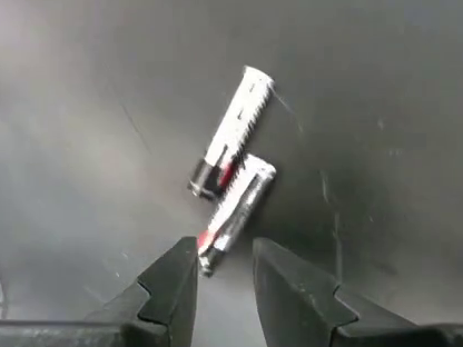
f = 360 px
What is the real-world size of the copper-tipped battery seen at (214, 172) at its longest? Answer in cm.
It's 4.5 centimetres long.

